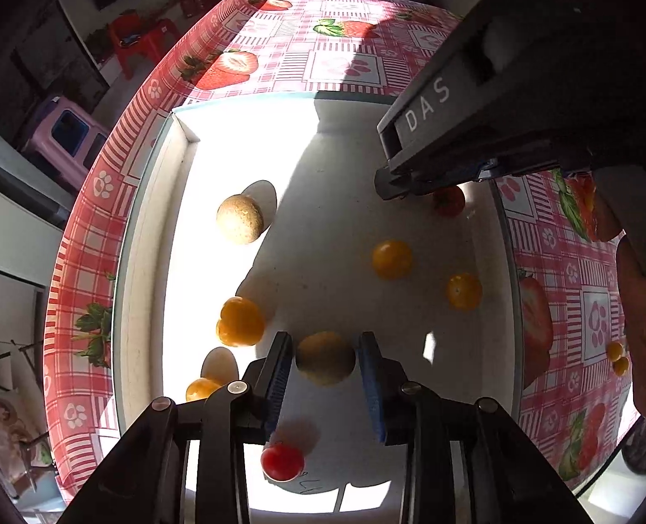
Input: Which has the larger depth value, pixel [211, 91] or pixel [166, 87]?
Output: Pixel [211, 91]
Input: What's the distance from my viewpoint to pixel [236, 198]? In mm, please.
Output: 128 millimetres
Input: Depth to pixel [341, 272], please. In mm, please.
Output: 140 millimetres
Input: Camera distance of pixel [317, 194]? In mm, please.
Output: 153 millimetres
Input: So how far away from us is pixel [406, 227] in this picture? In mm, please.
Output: 148 millimetres
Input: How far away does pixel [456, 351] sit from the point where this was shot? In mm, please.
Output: 128 millimetres
